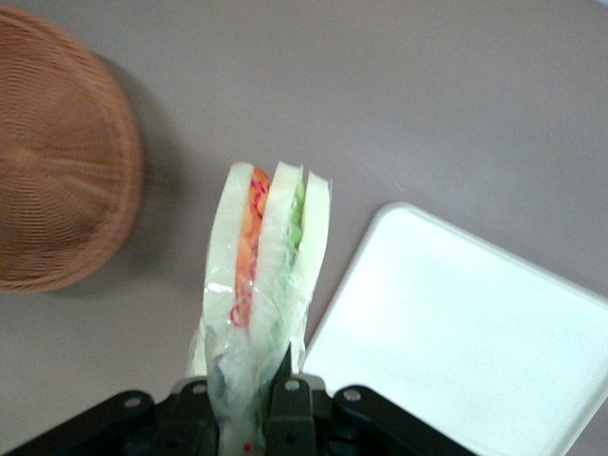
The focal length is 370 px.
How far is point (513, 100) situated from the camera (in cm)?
42.3

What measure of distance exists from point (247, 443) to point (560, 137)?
0.48 meters

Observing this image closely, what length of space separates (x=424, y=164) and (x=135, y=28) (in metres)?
0.37

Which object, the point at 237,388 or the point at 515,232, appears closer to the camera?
the point at 237,388

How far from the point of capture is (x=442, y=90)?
1.384 ft

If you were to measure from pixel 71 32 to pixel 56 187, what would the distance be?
17.6 centimetres

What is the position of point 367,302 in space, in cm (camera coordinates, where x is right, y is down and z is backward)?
(7.6, 8.8, -46.5)

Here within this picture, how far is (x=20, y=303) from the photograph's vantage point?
1.551 ft

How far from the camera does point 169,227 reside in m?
0.45

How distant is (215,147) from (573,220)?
17.40 inches

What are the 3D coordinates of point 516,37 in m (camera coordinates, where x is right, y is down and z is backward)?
(0.235, -0.219, -0.411)

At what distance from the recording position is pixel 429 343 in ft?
1.56

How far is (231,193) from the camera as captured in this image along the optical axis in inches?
6.51

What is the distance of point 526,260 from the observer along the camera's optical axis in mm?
455

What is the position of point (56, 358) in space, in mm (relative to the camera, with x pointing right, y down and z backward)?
(-333, 168, -487)

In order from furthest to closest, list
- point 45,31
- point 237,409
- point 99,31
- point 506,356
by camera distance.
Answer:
point 506,356, point 99,31, point 45,31, point 237,409

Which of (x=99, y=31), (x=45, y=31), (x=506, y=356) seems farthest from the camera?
(x=506, y=356)

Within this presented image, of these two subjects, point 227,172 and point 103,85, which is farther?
point 227,172

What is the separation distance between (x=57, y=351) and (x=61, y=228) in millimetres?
172

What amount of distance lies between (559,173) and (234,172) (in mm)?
429

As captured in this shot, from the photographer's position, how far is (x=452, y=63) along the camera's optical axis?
416 mm

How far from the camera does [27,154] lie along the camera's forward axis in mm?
425

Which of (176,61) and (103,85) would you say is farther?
(176,61)
